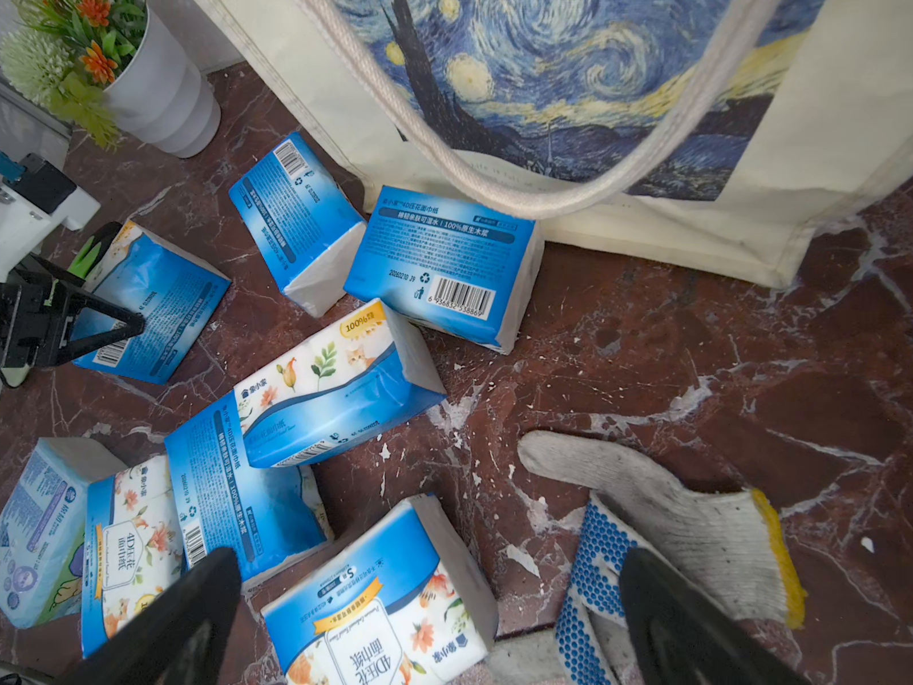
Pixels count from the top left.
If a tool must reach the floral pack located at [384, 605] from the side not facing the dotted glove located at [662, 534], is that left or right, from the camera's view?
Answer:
Left.
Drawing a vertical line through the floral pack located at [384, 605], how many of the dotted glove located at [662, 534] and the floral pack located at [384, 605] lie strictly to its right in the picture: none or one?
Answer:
One.
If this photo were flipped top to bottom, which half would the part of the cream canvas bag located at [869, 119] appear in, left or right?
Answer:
Right.
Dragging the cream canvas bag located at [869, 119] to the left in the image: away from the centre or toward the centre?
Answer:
Toward the centre.
